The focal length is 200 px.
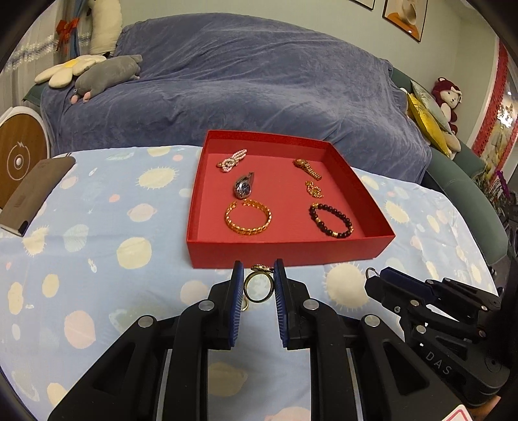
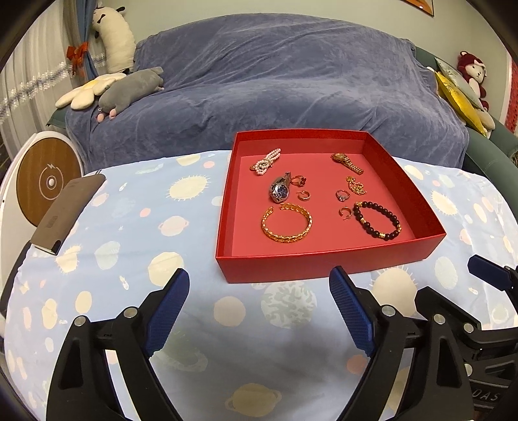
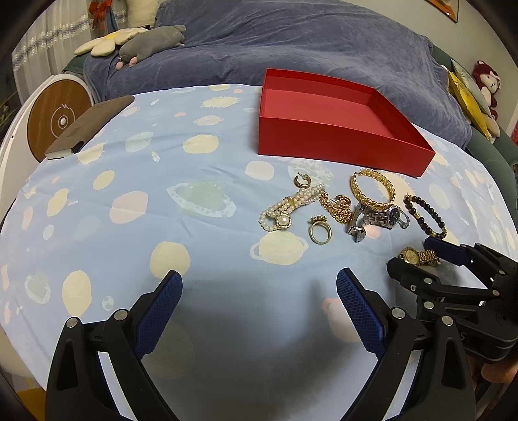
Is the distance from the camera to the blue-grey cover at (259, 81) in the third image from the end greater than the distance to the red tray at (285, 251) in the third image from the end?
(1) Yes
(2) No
1
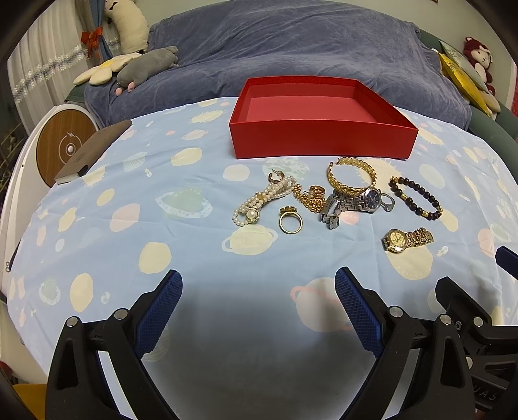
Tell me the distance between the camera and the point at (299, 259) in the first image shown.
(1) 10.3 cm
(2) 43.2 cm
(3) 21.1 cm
3
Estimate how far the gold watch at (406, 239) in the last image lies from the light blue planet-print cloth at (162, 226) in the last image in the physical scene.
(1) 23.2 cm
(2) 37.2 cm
1
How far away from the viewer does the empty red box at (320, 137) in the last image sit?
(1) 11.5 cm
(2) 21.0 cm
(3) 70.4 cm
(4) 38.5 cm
2
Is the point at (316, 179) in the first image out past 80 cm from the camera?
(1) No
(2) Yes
1
